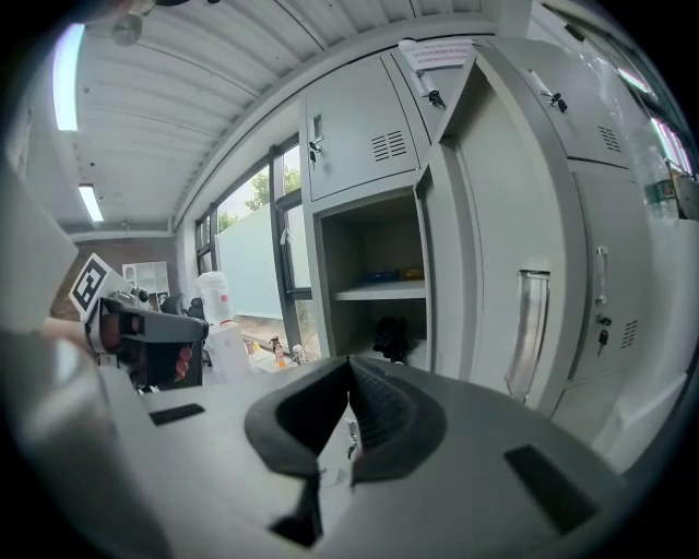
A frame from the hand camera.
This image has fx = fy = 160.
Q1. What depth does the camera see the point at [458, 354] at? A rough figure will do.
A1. 16cm

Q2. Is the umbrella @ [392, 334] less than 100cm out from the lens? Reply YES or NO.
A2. YES

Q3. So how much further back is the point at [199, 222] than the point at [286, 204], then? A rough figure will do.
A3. 125cm

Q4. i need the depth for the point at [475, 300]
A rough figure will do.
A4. 14cm

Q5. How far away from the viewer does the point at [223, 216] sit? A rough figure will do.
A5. 211cm

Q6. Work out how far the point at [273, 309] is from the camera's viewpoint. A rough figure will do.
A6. 167cm

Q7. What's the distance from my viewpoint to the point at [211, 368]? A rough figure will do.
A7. 123cm

